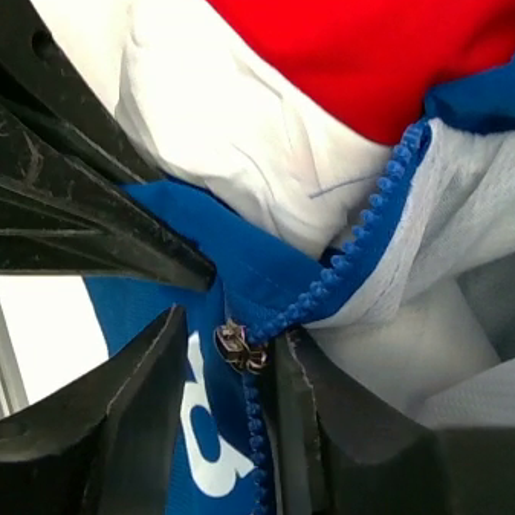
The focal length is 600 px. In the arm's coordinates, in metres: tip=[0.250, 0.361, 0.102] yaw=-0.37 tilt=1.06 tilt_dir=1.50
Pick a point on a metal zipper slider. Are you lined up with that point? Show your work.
Metal zipper slider: pixel (243, 346)
Spot straight below the gripper: (229, 321)
Gap right in the picture ≈ 0.007 m
Gap up in the picture ≈ -0.006 m
Picture right, in the arm's axes = (cos(yaw), sin(yaw)) = (cos(-0.37), sin(-0.37)) = (0.932, -0.362)
Picture up, in the arm's axes = (-sin(yaw), cos(yaw)) = (0.362, 0.932)
Move = gap right × picture right + gap up × picture up = 0.007 × (0.932, -0.362) + (-0.006) × (0.362, 0.932) = (0.004, -0.008) m
New position = tip + move = (0.250, 0.361) + (0.004, -0.008) = (0.254, 0.353) m
Length of the move = √(0.004² + (-0.008)²) = 0.009 m
Lined up (within 0.02 m)? 0.009 < 0.02, so yes
